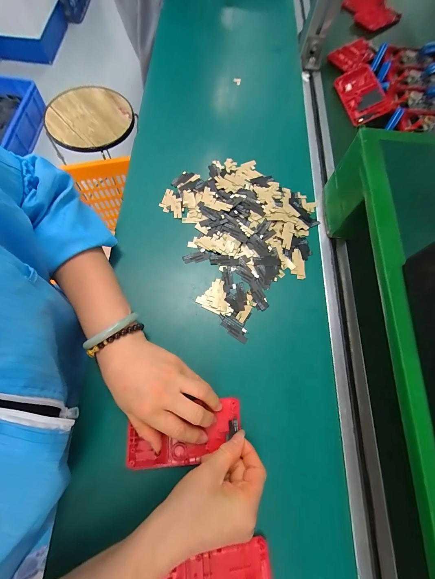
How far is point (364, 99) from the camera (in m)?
0.46
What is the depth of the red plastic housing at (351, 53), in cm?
52.6
